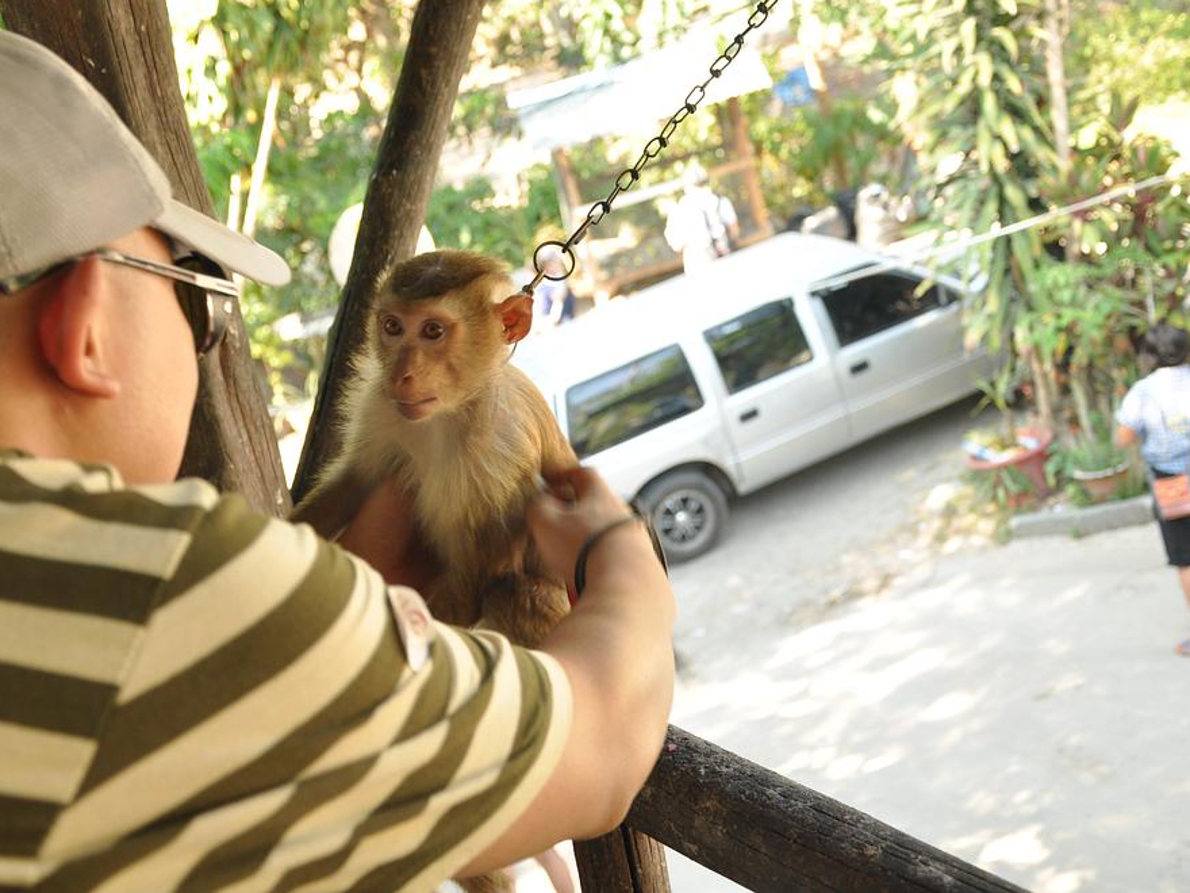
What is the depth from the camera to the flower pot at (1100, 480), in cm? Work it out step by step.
Edges: (1071, 478), (1129, 470)
Physical span across the line of sight ≈ 29.5 cm
Span in pixels = √((1129 − 1071)² + (478 − 470)²) = 59 px
Focal length ≈ 1380 px
Depth = focal length × physical span / span in pixels = 1380 × 29.5 / 59 = 690.0 cm
